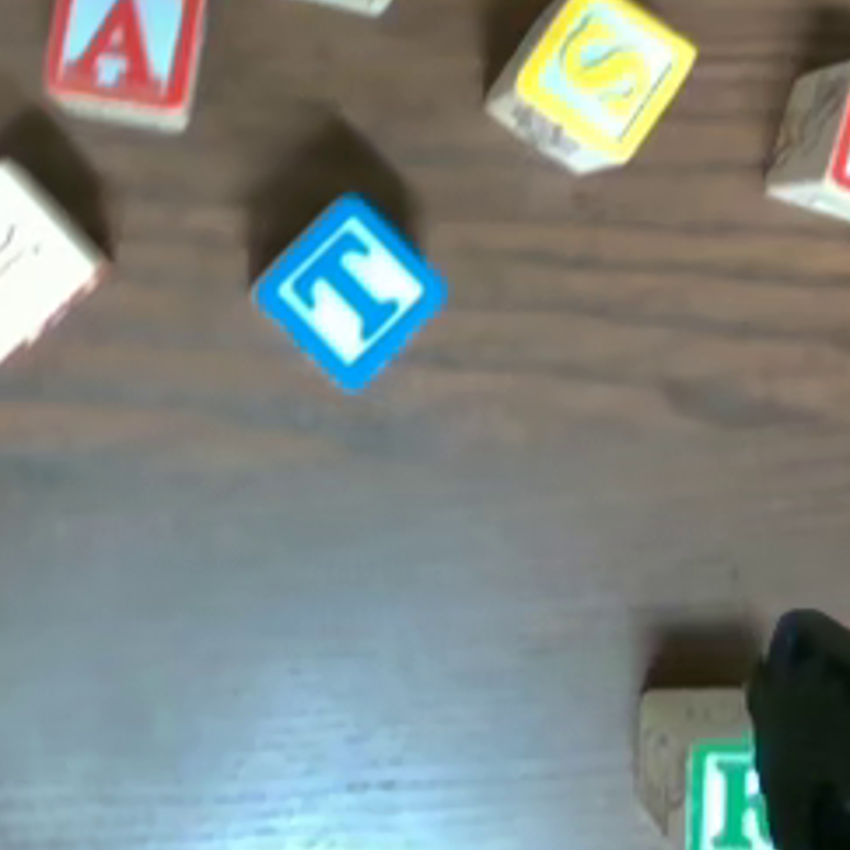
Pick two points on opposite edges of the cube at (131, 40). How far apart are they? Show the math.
Real size ≈ 3.0 cm
Edges: (54, 26), (198, 52)
Apparent size = √((198 − 54)² + (52 − 26)²) = 146 px
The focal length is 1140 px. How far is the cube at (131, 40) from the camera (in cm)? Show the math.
Distance from the camera = focal length × real size ÷ apparent size = 1140 × 3.0 ÷ 146 = 23.4 cm
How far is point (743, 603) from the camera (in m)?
0.28
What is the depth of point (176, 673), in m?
0.27
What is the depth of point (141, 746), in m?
0.27
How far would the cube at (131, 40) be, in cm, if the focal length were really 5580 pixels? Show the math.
Distance from the camera = focal length × real size ÷ apparent size = 5580 × 3.0 ÷ 146 = 114.7 cm
